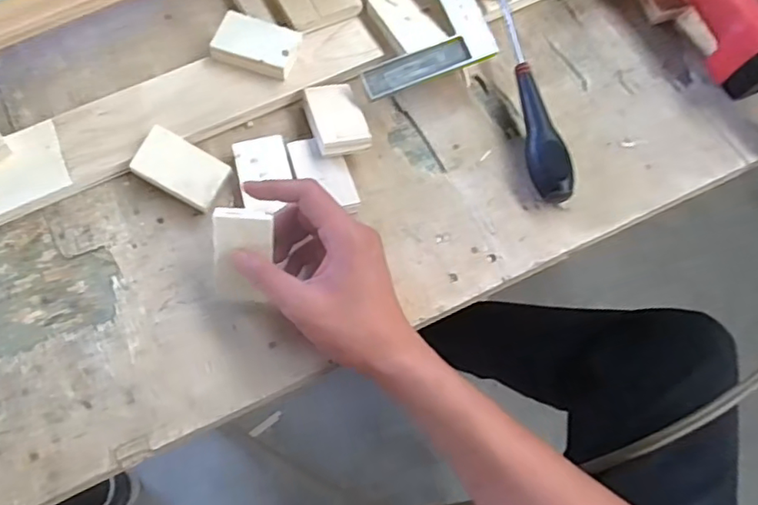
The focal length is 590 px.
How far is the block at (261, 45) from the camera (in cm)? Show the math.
Edges: (215, 33), (295, 58)
True size ≈ 7.5 cm
Size in pixels = sqrt((295 - 215)^2 + (58 - 33)^2) = 84 px
Distance from the camera = focal length * true size / size in pixels = 590 * 7.5 / 84 = 52.7 cm
